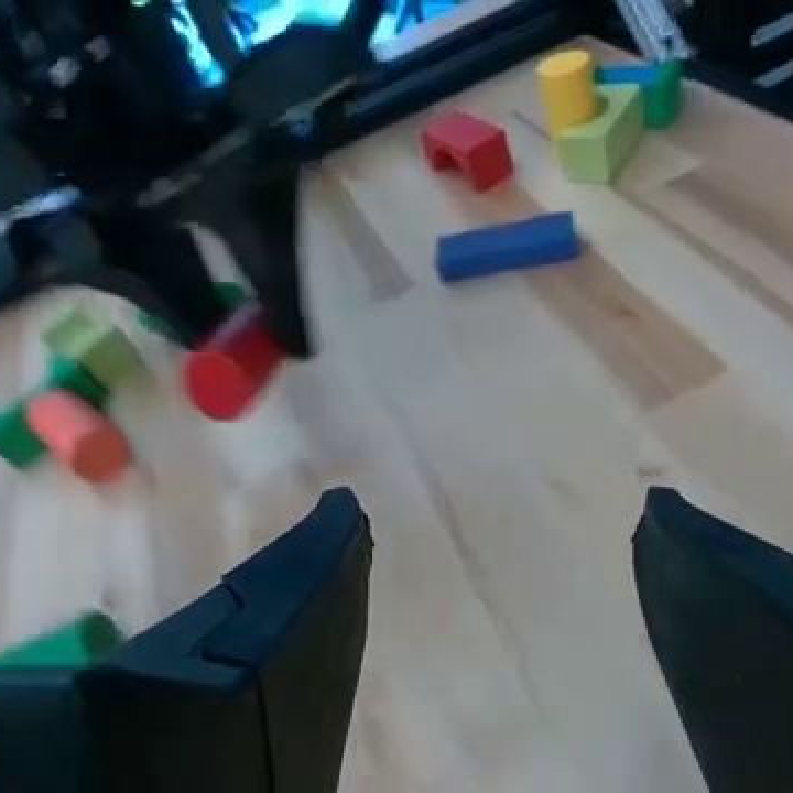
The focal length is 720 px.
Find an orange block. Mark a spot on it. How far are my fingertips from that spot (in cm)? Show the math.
Where the fingertips would meet: pixel (500, 528), depth ≈ 11.0 cm
Orange block: pixel (82, 437), depth ≈ 34.8 cm
Forward = object depth - fingertip depth = 34.8 - 11.0 = 23.8 cm
Right of the fingertips ≈ -18.2 cm
Down from the fingertips ≈ -0.3 cm
Distance = √(forward² + right² + down²) = √(23.8² + (-18.2)² + (-0.3)²) = 30.0 cm
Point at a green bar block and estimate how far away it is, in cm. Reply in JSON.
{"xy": [3, 428], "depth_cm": 37.5}
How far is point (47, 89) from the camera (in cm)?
20.4
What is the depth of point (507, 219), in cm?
41.8
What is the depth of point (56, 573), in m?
0.328
